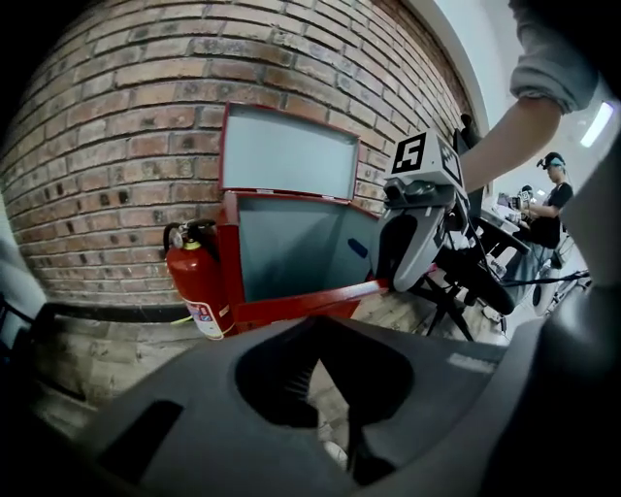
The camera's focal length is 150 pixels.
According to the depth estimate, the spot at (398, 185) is sixteen centimetres from the camera.
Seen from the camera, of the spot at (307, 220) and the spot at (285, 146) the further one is the spot at (307, 220).
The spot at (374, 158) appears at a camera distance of forty-five centimetres.
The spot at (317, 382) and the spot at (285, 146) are seventy-five centimetres apart.
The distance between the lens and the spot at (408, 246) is fifteen centimetres.
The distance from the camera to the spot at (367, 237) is thirty-eight centimetres.
